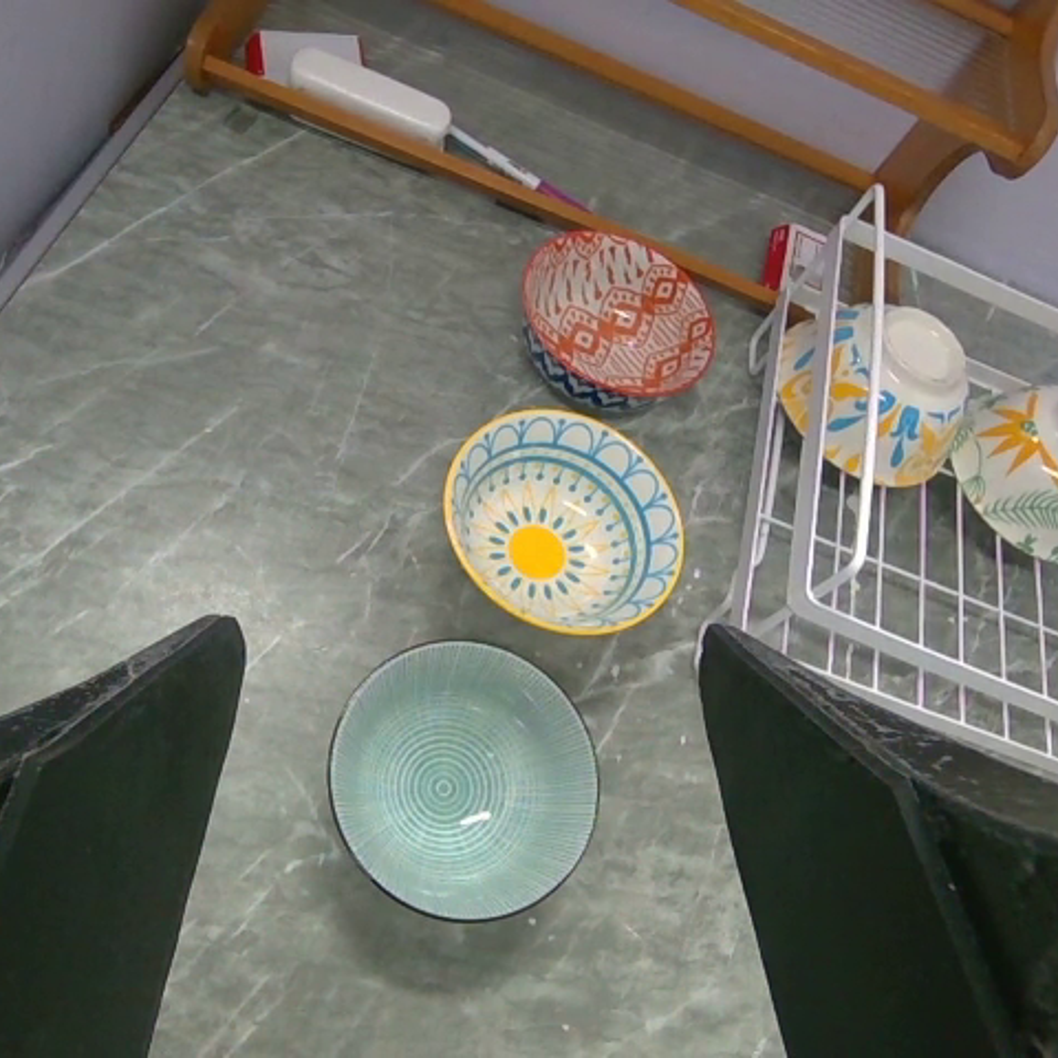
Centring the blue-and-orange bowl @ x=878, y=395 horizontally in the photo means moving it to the left.
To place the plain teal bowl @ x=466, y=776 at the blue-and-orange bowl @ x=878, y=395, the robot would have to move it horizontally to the right in the image.
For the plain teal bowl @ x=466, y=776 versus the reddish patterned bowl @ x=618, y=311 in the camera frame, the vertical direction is down.
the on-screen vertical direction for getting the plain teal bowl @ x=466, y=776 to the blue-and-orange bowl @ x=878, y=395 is up
